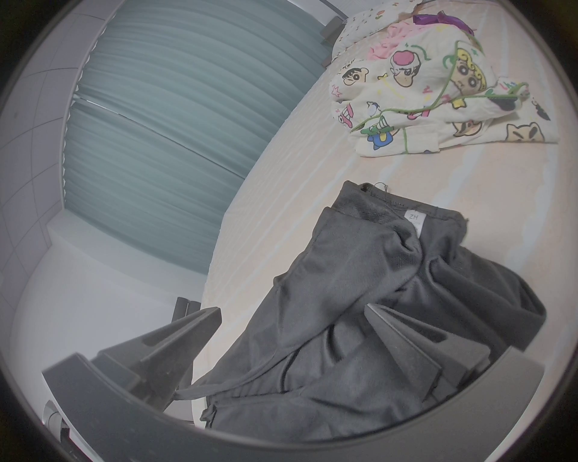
What depth would a depth sensor at the camera report for the spot at (225, 140)? 124.8 centimeters
Distance, the spot at (281, 143) to the spot at (309, 282)? 70.4 centimeters
What is the distance between the camera and the spot at (351, 347)? 10.5 centimeters
Quick one: depth of the spot at (340, 365)? 10.1 centimeters
Ranking the spot at (309, 282) and the spot at (300, 224) by distance from the camera, which comes out farther? the spot at (300, 224)
